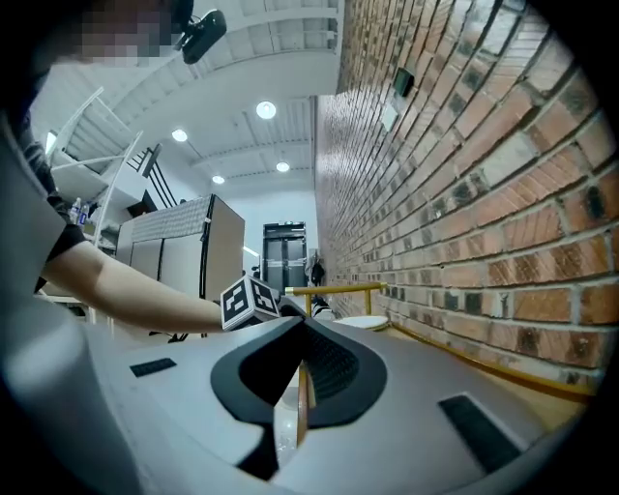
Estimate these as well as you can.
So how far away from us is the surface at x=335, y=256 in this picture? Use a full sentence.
The depth of the surface at x=335, y=256 is 6.5 feet.
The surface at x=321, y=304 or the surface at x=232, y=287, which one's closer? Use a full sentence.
Of the surface at x=232, y=287 and the surface at x=321, y=304, the lower depth value goes to the surface at x=232, y=287.
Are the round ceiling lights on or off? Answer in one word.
On
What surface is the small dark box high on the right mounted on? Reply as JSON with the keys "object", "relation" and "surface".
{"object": "small dark box", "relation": "on", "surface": "brick wall"}
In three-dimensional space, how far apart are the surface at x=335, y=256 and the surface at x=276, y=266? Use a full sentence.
From the surface at x=335, y=256 to the surface at x=276, y=266 it is 12.6 feet.
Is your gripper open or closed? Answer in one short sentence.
Your gripper looks closed, with its fingertips together.
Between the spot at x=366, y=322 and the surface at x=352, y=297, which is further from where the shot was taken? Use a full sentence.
Depth comparison of the surface at x=352, y=297 and the spot at x=366, y=322: the farther is the surface at x=352, y=297.
